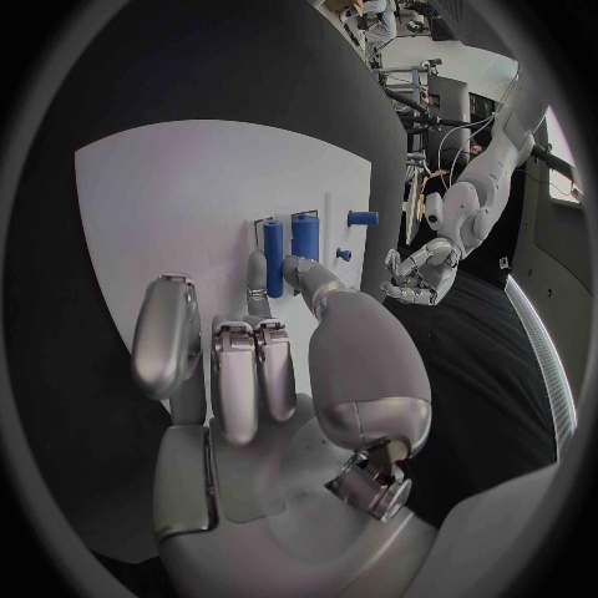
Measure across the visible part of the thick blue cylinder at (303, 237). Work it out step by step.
Physical size ≈ 2.3 cm
Edges: (293, 237), (318, 237)
Apparent size = 318 − 293 = 25 px
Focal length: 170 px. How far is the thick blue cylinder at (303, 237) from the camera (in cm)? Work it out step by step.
Distance = focal length × physical size ÷ apparent size = 170 × 2.3 ÷ 25 = 15.6 cm
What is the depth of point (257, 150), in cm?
11.5
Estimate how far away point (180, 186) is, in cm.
8.5
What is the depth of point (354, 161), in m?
0.22
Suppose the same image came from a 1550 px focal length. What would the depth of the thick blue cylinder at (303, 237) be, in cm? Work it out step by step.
Distance = focal length × physical size ÷ apparent size = 1550 × 2.3 ÷ 25 = 142.6 cm
